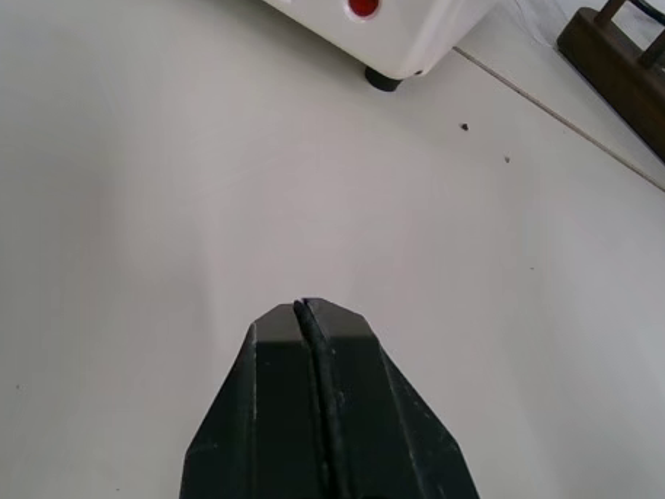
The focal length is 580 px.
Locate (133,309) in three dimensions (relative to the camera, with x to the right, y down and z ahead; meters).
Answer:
(-0.052, 0.016, 0.147)

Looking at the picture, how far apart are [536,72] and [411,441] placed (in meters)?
0.306

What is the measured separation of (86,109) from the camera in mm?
184

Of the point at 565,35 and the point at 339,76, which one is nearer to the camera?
the point at 339,76

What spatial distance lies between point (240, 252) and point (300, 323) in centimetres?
9.3

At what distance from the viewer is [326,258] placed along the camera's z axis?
185 mm

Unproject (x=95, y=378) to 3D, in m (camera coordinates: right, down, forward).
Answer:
(-0.057, 0.031, 0.132)

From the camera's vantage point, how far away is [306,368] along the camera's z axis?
70mm

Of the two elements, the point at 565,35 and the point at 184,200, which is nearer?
the point at 184,200

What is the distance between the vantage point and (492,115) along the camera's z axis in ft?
0.926

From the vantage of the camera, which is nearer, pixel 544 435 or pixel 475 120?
pixel 544 435

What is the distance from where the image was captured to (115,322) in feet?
0.468

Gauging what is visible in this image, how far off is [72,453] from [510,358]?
0.140 meters

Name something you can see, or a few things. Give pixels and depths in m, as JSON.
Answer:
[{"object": "red button", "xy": [364, 0], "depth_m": 0.220}]

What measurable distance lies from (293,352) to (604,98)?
32.0 cm

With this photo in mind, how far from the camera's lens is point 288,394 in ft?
0.216

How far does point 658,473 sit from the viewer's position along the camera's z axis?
0.189 meters

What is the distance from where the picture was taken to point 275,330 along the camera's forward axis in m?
0.077
